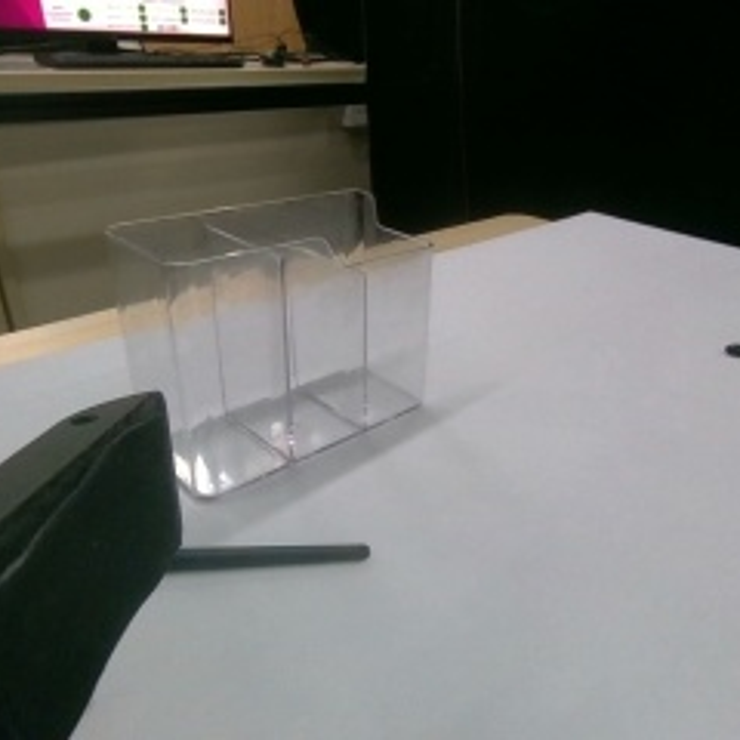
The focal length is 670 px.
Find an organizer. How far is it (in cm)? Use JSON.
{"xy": [272, 291], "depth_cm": 25.3}
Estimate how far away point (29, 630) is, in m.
0.057
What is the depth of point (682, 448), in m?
0.325
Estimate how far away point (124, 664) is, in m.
0.200
